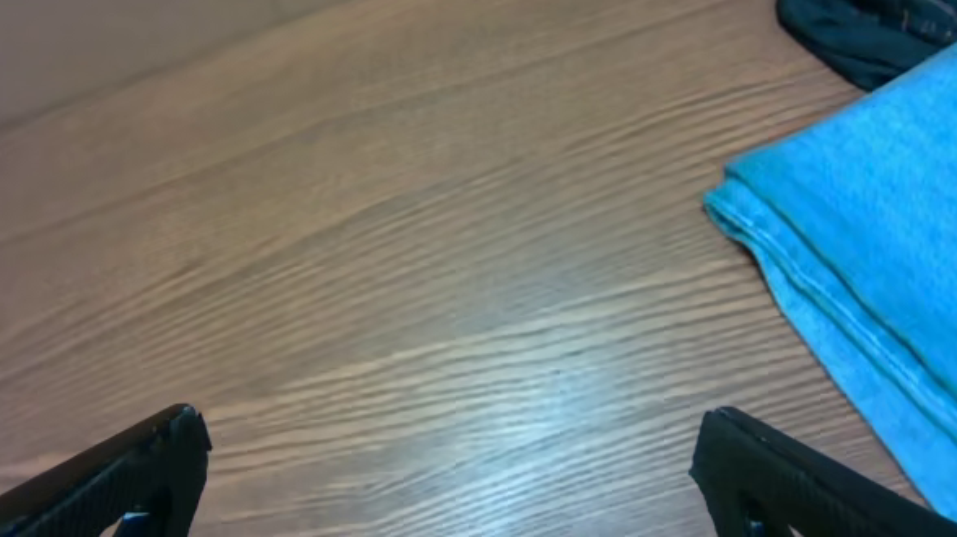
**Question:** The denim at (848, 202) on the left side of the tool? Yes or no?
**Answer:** no

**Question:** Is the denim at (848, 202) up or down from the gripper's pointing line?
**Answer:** down

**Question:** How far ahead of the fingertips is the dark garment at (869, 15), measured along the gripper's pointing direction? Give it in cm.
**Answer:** 32.8

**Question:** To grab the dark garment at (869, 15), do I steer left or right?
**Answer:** right

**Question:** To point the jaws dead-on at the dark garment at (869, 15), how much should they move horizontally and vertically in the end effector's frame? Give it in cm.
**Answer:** right 29.0, up 6.4

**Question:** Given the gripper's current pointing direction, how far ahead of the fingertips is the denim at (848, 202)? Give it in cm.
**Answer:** 20.3

